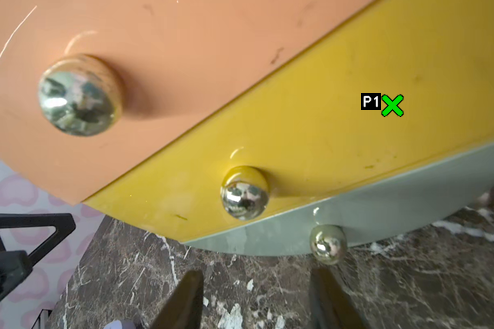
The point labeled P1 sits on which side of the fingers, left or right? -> Right.
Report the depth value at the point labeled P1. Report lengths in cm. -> About 6.6cm.
